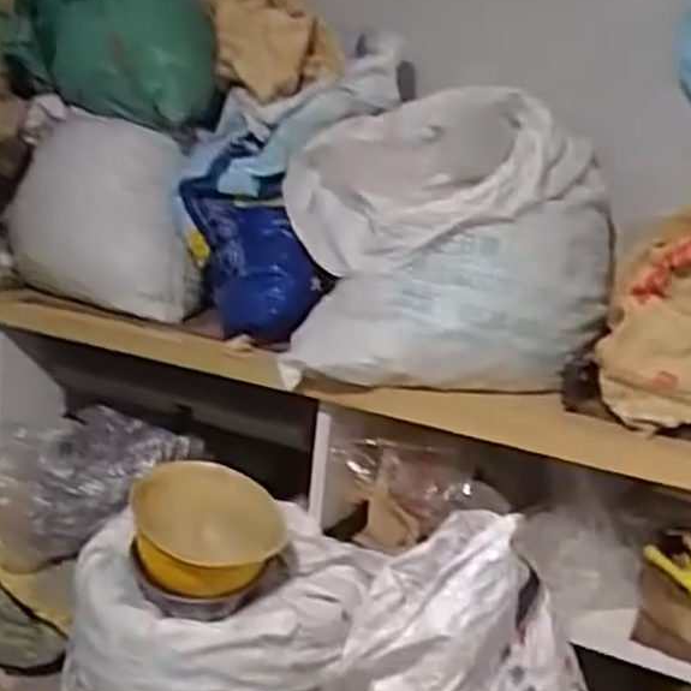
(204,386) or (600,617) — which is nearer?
(600,617)

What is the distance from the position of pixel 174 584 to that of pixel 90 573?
14.7 centimetres

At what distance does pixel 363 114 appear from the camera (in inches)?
64.63

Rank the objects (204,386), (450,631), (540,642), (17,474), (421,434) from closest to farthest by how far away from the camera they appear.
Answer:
(450,631) < (540,642) < (421,434) < (204,386) < (17,474)

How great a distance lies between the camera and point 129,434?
1849mm

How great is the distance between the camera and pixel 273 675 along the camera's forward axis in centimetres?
124.8

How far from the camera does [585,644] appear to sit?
1372 millimetres

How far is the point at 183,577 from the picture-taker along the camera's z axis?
1253 millimetres

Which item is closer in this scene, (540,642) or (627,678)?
(540,642)

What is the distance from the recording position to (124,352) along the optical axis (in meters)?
1.657

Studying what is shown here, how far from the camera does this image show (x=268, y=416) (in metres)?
1.617

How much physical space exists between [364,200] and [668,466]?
0.623 m

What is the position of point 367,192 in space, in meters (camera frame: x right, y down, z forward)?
(0.035, -0.246, 1.444)

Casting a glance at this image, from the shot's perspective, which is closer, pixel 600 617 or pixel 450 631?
pixel 450 631

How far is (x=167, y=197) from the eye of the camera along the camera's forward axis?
1.761 meters

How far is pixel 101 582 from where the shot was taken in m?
1.308

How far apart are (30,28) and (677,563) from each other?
148.2 cm

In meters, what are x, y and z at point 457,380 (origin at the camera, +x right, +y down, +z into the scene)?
(0.177, 0.055, 1.416)

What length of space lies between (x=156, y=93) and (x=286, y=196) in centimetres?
35.6

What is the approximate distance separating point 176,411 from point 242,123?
1.873 ft

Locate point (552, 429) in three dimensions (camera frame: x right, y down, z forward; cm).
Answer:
(30.5, 12.4, 131.4)

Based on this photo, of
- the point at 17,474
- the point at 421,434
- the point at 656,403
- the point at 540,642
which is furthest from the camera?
the point at 17,474

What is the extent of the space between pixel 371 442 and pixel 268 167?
516 millimetres
